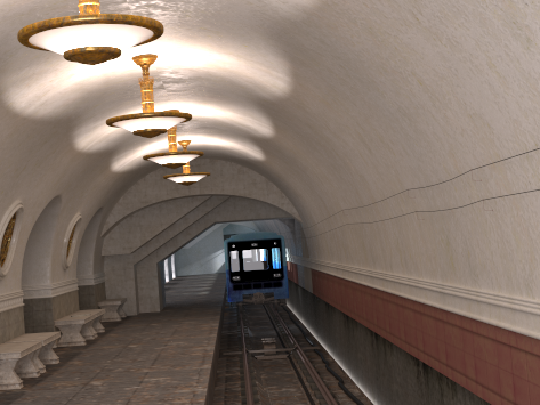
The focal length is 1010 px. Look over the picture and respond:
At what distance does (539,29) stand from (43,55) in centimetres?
634

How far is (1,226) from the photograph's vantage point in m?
14.5

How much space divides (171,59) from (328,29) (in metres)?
4.11

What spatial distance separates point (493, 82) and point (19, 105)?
22.5 feet

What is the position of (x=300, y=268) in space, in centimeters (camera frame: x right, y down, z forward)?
(92, 202, 3109)

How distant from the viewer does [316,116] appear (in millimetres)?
12498

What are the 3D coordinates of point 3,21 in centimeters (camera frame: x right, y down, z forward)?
(-229, -157, 857)

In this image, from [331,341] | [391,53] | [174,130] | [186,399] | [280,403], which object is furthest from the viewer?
[331,341]

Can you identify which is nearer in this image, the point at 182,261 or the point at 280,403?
the point at 280,403

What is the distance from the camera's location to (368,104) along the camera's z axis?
9693 mm

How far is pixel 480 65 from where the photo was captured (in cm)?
622

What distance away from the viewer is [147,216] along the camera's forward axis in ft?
88.3

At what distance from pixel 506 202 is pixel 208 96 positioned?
8.28m

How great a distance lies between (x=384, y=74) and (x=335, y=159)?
5.77 meters

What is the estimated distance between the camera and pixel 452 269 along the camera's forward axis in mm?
9438

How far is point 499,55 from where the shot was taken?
5.82m

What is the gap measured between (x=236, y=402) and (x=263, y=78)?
764 centimetres

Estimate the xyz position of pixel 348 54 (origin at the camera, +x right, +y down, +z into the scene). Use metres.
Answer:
(0.66, -1.25, 8.61)

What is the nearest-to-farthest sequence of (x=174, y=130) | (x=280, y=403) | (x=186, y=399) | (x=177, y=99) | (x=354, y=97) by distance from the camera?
(x=354, y=97), (x=186, y=399), (x=177, y=99), (x=174, y=130), (x=280, y=403)

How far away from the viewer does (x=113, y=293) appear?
27524mm

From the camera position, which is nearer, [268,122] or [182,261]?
[268,122]

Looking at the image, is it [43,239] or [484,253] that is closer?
[484,253]

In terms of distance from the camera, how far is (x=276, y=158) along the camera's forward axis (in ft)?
65.3
